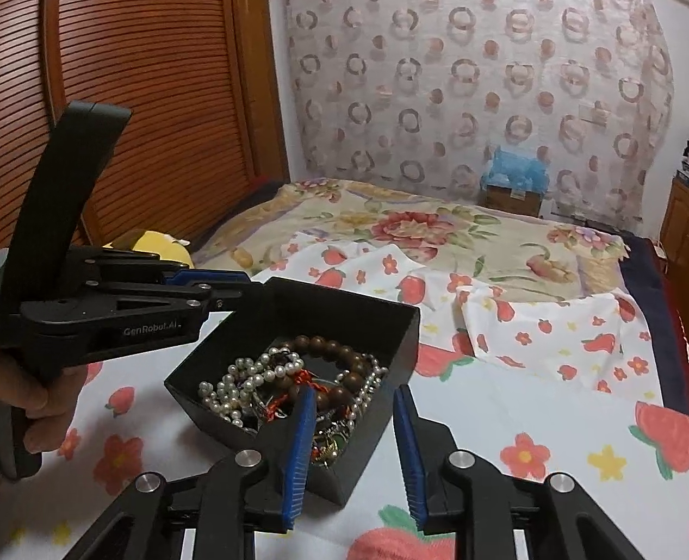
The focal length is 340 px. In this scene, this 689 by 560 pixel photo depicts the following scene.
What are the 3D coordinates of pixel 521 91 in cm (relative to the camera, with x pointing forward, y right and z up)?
(142.7, 93.8, 105.8)

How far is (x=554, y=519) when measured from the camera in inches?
1.88

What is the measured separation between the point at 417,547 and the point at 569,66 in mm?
2030

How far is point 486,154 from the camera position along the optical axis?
1723 millimetres

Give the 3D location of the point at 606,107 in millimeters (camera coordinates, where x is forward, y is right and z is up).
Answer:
(1188, 1361, 966)

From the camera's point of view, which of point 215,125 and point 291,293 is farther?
point 215,125

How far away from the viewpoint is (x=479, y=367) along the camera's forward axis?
0.241 meters

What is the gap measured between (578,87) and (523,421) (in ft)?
6.239

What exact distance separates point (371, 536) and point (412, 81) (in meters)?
2.039

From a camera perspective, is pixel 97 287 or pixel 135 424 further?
pixel 135 424

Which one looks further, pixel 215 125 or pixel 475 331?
pixel 215 125

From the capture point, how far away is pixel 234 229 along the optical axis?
1071 mm

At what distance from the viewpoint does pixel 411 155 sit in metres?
1.925

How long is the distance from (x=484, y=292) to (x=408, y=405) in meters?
0.615

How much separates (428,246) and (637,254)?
0.785 m

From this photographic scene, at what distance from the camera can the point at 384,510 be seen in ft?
0.526

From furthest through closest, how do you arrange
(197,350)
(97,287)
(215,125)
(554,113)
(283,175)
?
(283,175), (554,113), (215,125), (197,350), (97,287)

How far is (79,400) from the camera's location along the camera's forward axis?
9.67 inches

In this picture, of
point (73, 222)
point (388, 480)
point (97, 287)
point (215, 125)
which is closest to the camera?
point (73, 222)

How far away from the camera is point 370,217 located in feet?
3.947

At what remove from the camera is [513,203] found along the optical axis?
153.4 centimetres

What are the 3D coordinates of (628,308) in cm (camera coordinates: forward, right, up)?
(60.2, 69.6, -4.9)

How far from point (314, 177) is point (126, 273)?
2284mm
